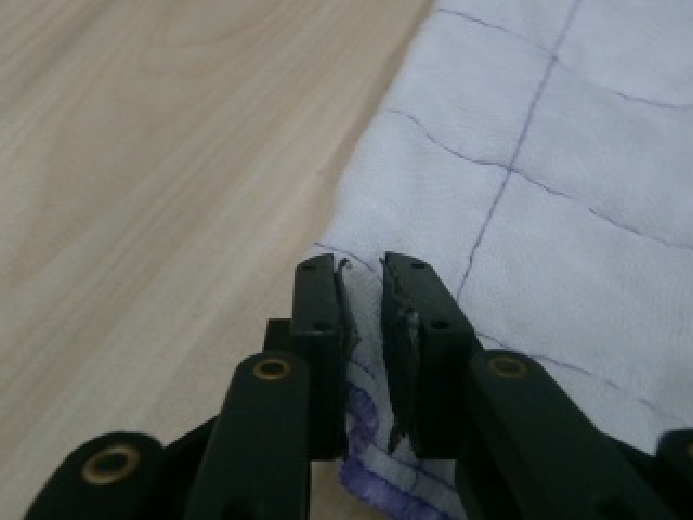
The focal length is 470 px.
Which lies at a shorter distance from the camera: the surface at column 323, row 57 or the surface at column 481, row 278?
[A] the surface at column 323, row 57
[B] the surface at column 481, row 278
[B] the surface at column 481, row 278
Determine whether the cloth at column 622, row 217 is positioned at a distance of less than 6 centimeters from the camera.
[A] Yes
[B] No
[B] No
Report the depth value at the surface at column 206, row 59.
[A] 15.2 centimeters
[B] 9.3 centimeters
[A] 15.2 centimeters
